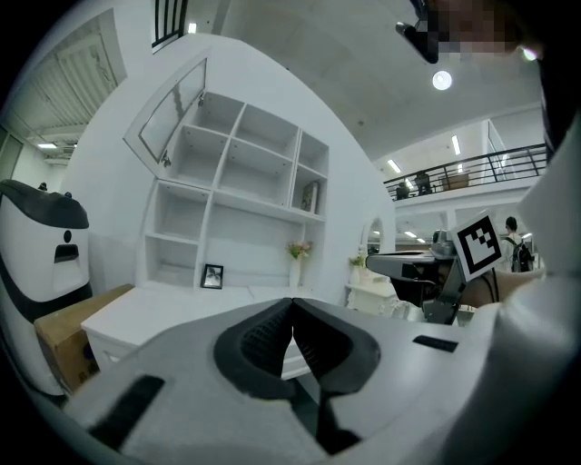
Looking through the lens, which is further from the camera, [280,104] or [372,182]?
[372,182]

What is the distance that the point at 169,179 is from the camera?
47.4 centimetres

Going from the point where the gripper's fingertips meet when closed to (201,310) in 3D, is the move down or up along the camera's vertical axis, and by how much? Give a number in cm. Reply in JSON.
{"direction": "down", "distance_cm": 26.5}

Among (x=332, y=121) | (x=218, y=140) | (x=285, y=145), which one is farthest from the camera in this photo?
(x=332, y=121)

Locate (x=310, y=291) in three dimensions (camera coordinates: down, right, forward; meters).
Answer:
(0.431, 0.132, 0.909)

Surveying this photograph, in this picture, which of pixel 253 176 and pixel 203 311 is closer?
pixel 203 311

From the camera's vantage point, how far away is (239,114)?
0.631m

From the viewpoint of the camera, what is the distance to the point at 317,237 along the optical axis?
3.135 ft

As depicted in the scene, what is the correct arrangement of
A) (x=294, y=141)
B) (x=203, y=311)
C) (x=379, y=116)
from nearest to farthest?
(x=203, y=311) < (x=294, y=141) < (x=379, y=116)

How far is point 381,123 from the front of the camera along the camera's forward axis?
390.2 cm

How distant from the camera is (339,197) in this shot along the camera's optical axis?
1.325 metres

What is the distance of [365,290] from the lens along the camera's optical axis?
3.783 ft

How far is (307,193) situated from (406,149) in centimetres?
584.6

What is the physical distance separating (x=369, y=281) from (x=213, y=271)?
145.7 centimetres

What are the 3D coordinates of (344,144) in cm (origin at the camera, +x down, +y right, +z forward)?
(-107.7, 65.5, 148.6)

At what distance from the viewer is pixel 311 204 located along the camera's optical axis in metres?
0.948

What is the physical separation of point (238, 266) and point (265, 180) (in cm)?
63.7

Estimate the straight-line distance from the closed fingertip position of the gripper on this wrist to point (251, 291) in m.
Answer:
0.783

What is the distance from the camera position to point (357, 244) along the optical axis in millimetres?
1447

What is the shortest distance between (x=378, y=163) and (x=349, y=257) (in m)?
5.957

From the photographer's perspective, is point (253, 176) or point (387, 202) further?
point (387, 202)

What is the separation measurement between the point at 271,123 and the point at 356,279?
1.592 meters

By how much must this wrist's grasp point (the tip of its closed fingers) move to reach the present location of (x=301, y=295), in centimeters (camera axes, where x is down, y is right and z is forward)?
(36.2, 5.5, 71.4)

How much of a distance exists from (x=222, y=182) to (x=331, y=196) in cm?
95.2

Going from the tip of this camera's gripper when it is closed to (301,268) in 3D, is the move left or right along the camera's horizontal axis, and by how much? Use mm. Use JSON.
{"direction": "right", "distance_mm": 68}

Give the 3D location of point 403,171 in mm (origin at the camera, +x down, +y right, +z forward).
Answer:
(-2888, 5384, 5222)

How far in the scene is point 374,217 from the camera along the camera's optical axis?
1584 mm
